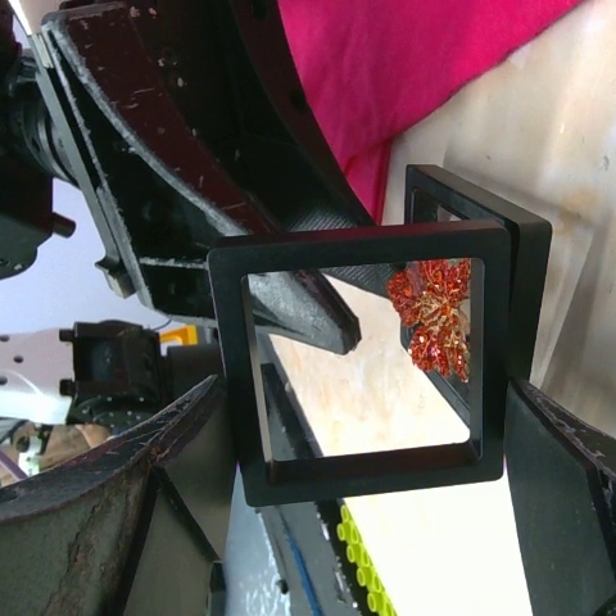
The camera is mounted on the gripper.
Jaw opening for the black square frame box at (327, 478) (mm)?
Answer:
Something like 67 millimetres.
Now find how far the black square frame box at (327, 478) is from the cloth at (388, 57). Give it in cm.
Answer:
Around 16.2 centimetres.
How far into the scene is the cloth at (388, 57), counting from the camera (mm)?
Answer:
Somewhere near 217 millimetres.
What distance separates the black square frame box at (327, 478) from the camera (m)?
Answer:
Around 0.143 metres.
